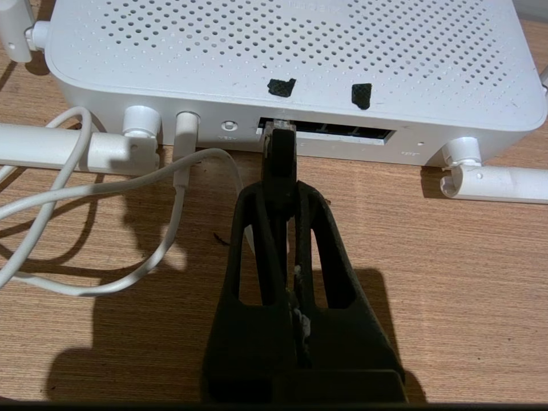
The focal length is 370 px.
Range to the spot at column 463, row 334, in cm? 15.8 cm
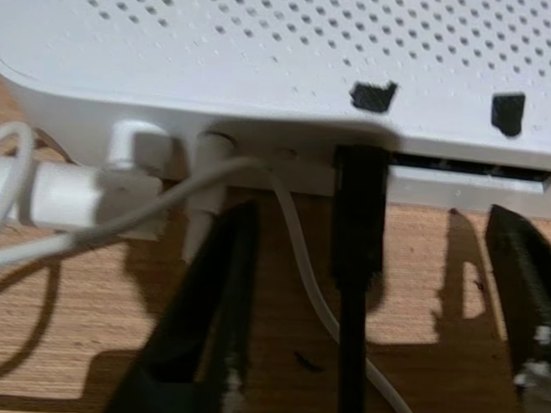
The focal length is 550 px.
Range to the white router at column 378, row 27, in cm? 12.5 cm
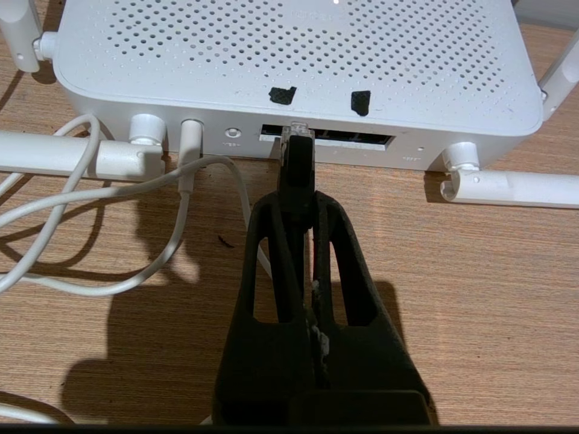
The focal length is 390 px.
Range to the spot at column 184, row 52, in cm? 15.1 cm
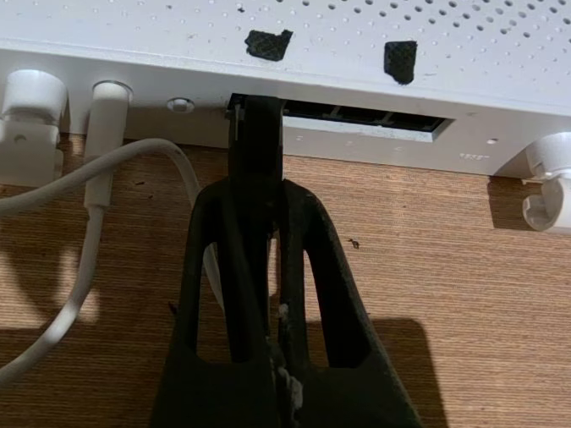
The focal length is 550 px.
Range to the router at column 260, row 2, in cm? 12.3 cm
